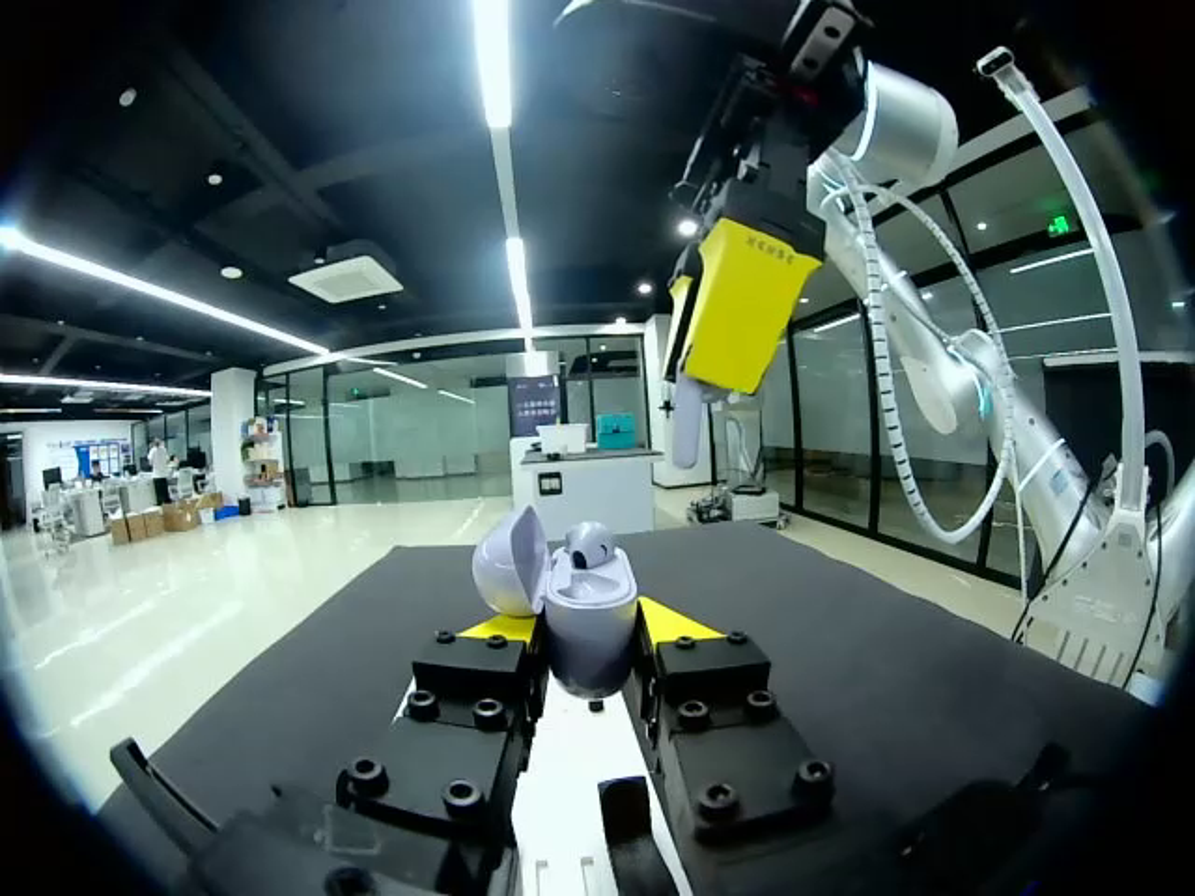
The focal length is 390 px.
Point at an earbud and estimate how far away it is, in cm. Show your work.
Position in the image: (587, 542)
Edge pixels: (579, 523), (600, 565)
Apparent size = √((600 - 579)² + (565 - 523)²) = 47 px
Physical size ≈ 1.4 cm
Depth = focal length × physical size / apparent size = 390 × 1.4 / 47 = 11.6 cm
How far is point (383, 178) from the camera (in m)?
1.936
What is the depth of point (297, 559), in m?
2.384
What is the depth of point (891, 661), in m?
0.212
